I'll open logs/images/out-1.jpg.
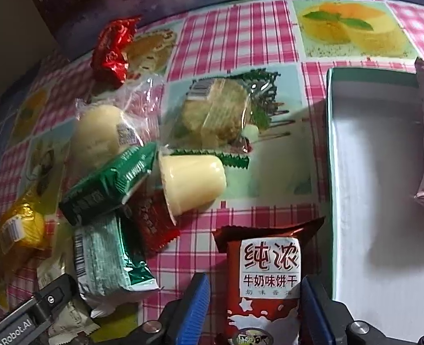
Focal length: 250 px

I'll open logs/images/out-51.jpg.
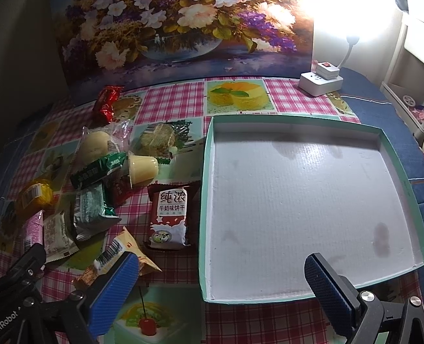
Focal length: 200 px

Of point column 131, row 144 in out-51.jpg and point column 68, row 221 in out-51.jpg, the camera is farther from point column 131, row 144 in out-51.jpg.
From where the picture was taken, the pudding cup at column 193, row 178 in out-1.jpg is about 149 millimetres away.
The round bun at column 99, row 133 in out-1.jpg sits 190 millimetres from the camera.
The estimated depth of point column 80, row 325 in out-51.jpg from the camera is 43 millimetres.
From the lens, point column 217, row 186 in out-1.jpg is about 155 millimetres away.
